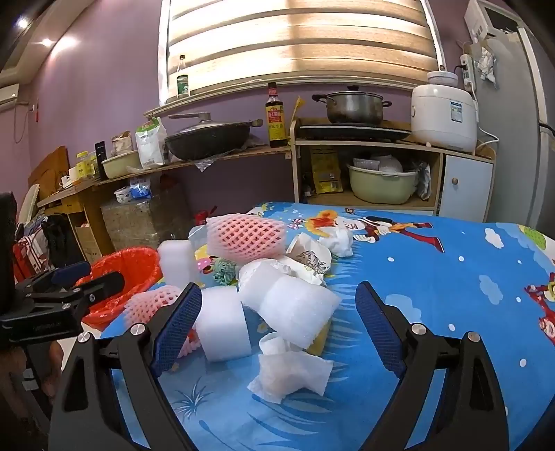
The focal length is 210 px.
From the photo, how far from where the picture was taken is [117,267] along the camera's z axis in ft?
1.518

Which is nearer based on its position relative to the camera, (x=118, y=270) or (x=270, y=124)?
(x=118, y=270)

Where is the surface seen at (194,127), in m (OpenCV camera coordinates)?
(-0.284, -0.343, 0.621)

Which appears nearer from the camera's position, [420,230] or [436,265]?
[436,265]

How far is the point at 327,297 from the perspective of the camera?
159 millimetres

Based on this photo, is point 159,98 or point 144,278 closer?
point 144,278

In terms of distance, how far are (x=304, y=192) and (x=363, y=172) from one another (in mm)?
226

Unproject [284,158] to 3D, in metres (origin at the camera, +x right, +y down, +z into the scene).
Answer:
(0.022, -0.316, 0.917)

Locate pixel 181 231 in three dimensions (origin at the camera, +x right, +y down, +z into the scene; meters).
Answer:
(-0.482, 0.010, 0.977)

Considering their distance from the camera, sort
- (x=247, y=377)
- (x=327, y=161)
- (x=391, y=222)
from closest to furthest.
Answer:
(x=247, y=377) → (x=391, y=222) → (x=327, y=161)

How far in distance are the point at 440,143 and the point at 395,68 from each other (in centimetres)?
46.5

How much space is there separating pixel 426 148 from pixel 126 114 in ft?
4.857

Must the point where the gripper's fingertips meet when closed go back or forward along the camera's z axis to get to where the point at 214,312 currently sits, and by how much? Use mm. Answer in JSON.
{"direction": "forward", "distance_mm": 72}

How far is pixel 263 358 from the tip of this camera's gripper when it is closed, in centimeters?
8.1

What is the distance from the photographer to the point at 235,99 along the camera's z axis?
0.821 metres

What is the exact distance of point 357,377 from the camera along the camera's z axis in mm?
173

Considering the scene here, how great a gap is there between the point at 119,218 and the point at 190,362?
0.913 m

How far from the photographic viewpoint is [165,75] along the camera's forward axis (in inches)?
32.23

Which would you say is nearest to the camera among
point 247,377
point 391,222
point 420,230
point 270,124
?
point 247,377

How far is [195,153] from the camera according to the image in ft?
2.135

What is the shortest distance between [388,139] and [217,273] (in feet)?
2.014

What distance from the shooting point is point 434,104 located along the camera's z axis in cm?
47.2

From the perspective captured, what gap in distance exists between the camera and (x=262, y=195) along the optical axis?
3.306 ft

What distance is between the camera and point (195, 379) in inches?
7.12

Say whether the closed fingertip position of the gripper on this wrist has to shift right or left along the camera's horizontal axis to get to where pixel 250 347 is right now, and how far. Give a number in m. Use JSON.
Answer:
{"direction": "left", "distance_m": 0.032}

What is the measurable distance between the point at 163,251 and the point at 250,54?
0.961 metres

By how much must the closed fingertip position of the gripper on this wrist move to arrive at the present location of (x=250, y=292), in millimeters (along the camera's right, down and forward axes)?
(-33, 32, 94)
